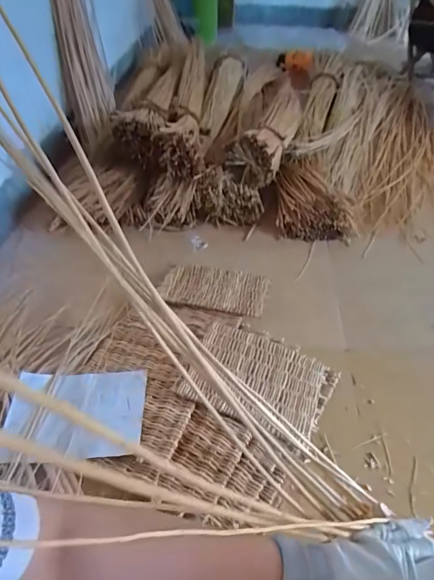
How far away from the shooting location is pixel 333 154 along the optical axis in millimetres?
1879

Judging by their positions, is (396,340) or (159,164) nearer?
(396,340)

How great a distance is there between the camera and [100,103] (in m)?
1.830

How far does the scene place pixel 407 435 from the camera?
1019mm

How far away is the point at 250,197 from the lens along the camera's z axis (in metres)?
1.562

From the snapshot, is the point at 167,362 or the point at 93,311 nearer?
the point at 167,362

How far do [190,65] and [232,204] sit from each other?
4.171 feet

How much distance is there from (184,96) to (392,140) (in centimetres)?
117.2

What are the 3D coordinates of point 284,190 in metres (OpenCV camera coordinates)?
(0.265, -0.388, 1.634)

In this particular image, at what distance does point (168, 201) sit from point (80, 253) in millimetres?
367

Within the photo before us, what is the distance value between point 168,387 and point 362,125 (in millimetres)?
1892

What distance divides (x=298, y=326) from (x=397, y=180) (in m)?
1.053

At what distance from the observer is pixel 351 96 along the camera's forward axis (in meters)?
2.436

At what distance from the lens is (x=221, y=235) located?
1.606 metres

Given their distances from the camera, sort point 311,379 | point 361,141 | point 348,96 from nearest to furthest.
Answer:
point 311,379
point 361,141
point 348,96

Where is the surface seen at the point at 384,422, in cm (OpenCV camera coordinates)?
(41.9, 33.2, 104.2)

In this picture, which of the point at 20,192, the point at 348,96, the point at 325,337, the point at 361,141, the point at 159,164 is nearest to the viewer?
the point at 325,337

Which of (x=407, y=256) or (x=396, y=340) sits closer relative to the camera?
(x=396, y=340)

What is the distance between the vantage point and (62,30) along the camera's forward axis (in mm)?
1439

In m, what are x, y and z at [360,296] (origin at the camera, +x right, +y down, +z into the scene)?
(0.448, 0.019, 1.305)

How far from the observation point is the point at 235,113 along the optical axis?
217.1 centimetres

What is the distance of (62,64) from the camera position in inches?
62.31

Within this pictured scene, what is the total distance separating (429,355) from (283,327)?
42.0 cm
